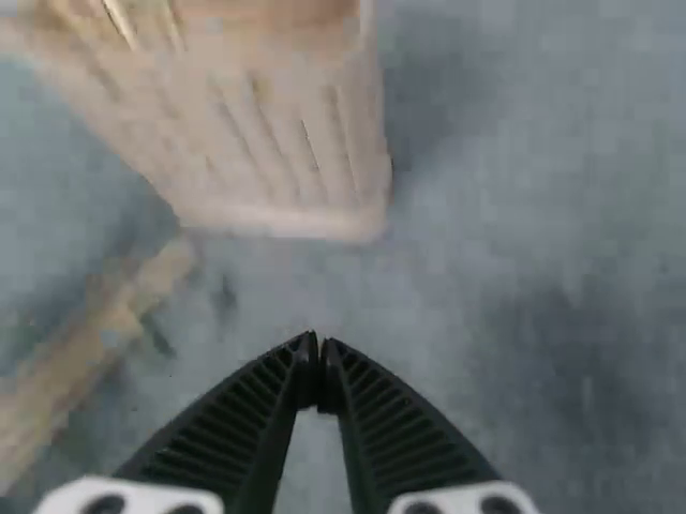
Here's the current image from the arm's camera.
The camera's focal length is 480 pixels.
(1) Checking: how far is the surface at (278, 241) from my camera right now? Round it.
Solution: 31 cm
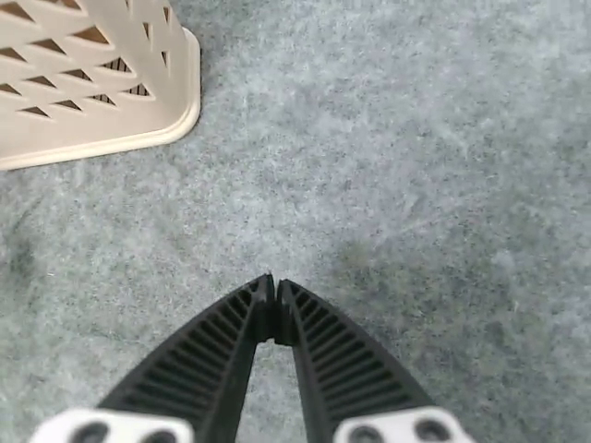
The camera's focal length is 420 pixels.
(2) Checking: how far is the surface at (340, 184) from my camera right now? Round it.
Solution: 18 cm
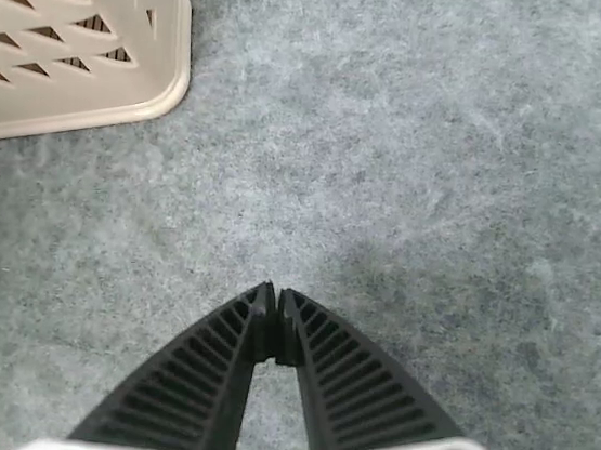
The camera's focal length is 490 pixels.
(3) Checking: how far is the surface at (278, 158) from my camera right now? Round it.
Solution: 19 cm
